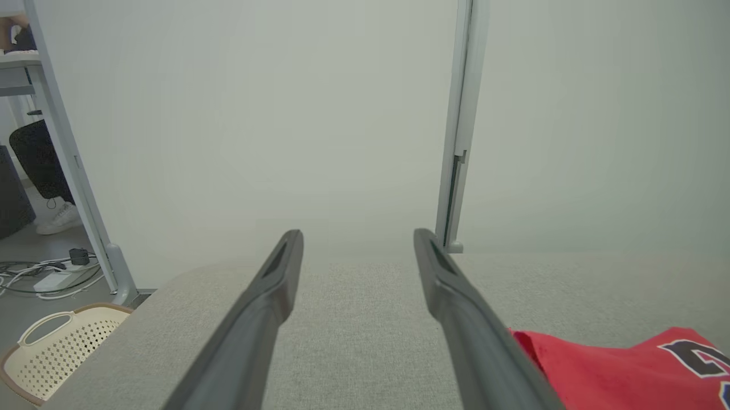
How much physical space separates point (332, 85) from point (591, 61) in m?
0.626

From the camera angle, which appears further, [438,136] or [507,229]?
[507,229]

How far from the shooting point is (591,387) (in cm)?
22.3

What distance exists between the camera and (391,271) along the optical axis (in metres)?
0.457

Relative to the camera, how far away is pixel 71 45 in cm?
62.2

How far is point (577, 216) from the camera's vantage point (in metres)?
0.807

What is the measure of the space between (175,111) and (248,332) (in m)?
0.832

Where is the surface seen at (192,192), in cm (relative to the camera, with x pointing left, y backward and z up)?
(49.4, -77.5, 6.7)

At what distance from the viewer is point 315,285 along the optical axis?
0.424 meters

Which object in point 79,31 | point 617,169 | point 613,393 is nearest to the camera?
point 613,393

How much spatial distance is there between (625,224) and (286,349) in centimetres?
101.4

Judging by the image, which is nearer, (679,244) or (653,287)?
(653,287)

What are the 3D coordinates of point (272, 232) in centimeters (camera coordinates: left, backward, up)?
(28.3, -82.7, -4.8)

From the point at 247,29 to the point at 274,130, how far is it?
229 mm

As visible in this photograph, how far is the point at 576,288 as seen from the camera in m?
0.402

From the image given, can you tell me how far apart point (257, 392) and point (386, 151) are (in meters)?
0.717

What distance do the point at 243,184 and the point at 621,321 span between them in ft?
2.691

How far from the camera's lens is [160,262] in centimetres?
86.2

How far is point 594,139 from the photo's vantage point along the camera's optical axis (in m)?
0.720

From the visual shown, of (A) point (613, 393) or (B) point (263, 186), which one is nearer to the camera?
(A) point (613, 393)

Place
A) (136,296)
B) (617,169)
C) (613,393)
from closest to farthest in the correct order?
(613,393) < (617,169) < (136,296)

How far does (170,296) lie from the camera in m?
0.417

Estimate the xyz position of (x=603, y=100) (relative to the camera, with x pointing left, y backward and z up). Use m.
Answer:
(-0.595, -0.683, 0.293)
